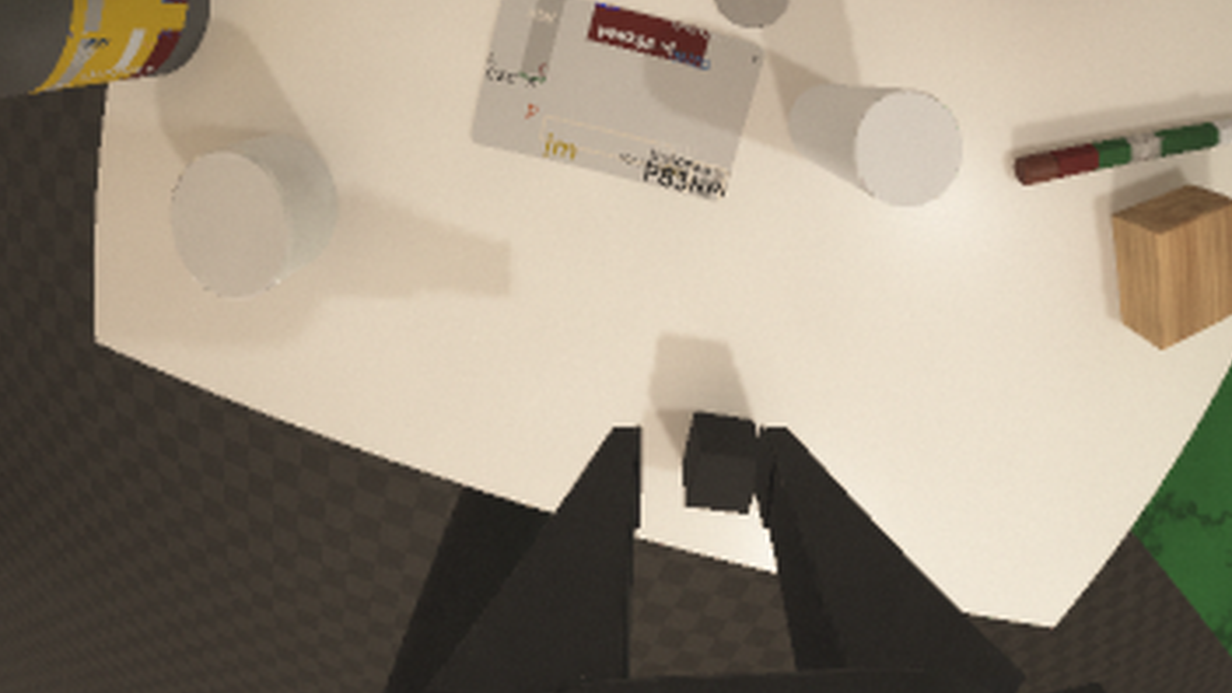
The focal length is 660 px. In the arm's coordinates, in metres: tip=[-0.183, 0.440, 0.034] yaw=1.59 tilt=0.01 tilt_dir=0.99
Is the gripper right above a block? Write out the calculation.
Block: pixel (719, 463)
Spot straight below the gripper: (679, 301)
Offset right in the picture ≈ 0.014 m
Offset up in the picture ≈ -0.047 m
Picture right, in the arm's axes = (cos(yaw), sin(yaw)) = (cos(1.59), sin(1.59)) = (-0.019, 1.000)
Picture up, in the arm's axes = (-sin(yaw), cos(yaw)) = (-1.000, -0.019)
Move = offset right × picture right + offset up × picture up = 0.014 × (-0.019, 1.000) + (-0.047) × (-1.000, -0.019) = (0.047, 0.015) m
Goal = tip + move = (-0.183, 0.440) + (0.047, 0.015) = (-0.136, 0.455) m
Length of the move = √(0.047² + 0.015²) = 0.049 m
Lined up (within 0.02 m)? 0.049 ≥ 0.02, so no
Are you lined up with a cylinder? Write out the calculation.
Cylinder: pixel (880, 141)
Spot straight below the gripper: (679, 301)
Offset right in the picture ≈ 0.042 m
Offset up in the picture ≈ 0.063 m
Picture right, in the arm's axes = (cos(yaw), sin(yaw)) = (cos(1.59), sin(1.59)) = (-0.019, 1.000)
Picture up, in the arm's axes = (-sin(yaw), cos(yaw)) = (-1.000, -0.019)
Move = offset right × picture right + offset up × picture up = 0.042 × (-0.019, 1.000) + 0.063 × (-1.000, -0.019) = (-0.064, 0.041) m
Goal = tip + move = (-0.183, 0.440) + (-0.064, 0.041) = (-0.247, 0.481) m
Length of the move = √((-0.064)² + 0.041²) = 0.076 m
Lined up (within 0.02 m)? 0.076 ≥ 0.02, so no
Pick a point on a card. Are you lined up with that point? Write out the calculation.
Card: pixel (617, 92)
Spot straight below the gripper: (679, 301)
Offset right in the picture ≈ -0.020 m
Offset up in the picture ≈ 0.071 m
Picture right, in the arm's axes = (cos(yaw), sin(yaw)) = (cos(1.59), sin(1.59)) = (-0.019, 1.000)
Picture up, in the arm's axes = (-sin(yaw), cos(yaw)) = (-1.000, -0.019)
Move = offset right × picture right + offset up × picture up = -0.020 × (-0.019, 1.000) + 0.071 × (-1.000, -0.019) = (-0.071, -0.021) m
Goal = tip + move = (-0.183, 0.440) + (-0.071, -0.021) = (-0.254, 0.419) m
Length of the move = √((-0.071)² + (-0.021)²) = 0.074 m
Lined up (within 0.02 m)? 0.074 ≥ 0.02, so no
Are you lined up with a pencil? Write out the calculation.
Pencil: pixel (1132, 148)
Spot straight below the gripper: (679, 301)
Offset right in the picture ≈ 0.169 m
Offset up in the picture ≈ 0.069 m
Picture right, in the arm's axes = (cos(yaw), sin(yaw)) = (cos(1.59), sin(1.59)) = (-0.019, 1.000)
Picture up, in the arm's axes = (-sin(yaw), cos(yaw)) = (-1.000, -0.019)
Move = offset right × picture right + offset up × picture up = 0.169 × (-0.019, 1.000) + 0.069 × (-1.000, -0.019) = (-0.072, 0.168) m
Goal = tip + move = (-0.183, 0.440) + (-0.072, 0.168) = (-0.255, 0.608) m
Length of the move = √((-0.072)² + 0.168²) = 0.183 m
Lined up (within 0.02 m)? 0.183 ≥ 0.02, so no
